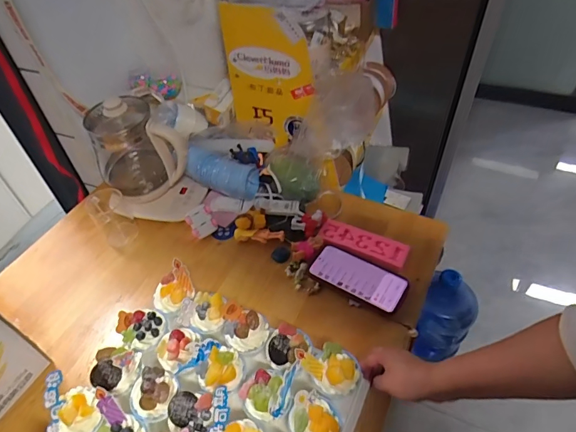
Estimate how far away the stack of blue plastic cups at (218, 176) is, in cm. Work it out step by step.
Opposite edges: (187, 161), (259, 187)
Actual size across the line of sight ≈ 16.1 cm
Size in pixels = √((259 − 187)² + (187 − 161)²) = 77 px
Focal length ≈ 410 px
Depth = focal length × actual size / size in pixels = 410 × 16.1 / 77 = 85.7 cm
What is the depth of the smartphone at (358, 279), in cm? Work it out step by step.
Opposite edges: (314, 260), (403, 299)
Actual size across the line of sight ≈ 17.0 cm
Size in pixels = √((403 − 314)² + (299 − 260)²) = 97 px
Depth = focal length × actual size / size in pixels = 410 × 17.0 / 97 = 71.9 cm
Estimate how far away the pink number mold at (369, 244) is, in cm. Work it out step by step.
Opposite edges: (322, 226), (406, 259)
Actual size across the line of sight ≈ 17.1 cm
Size in pixels = √((406 − 322)² + (259 − 226)²) = 90 px
Depth = focal length × actual size / size in pixels = 410 × 17.1 / 90 = 77.9 cm
